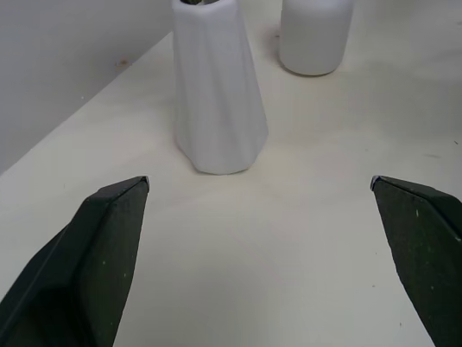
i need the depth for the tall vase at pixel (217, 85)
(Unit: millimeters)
223 mm from the camera.
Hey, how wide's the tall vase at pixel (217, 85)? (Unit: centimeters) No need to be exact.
Around 6 cm across.
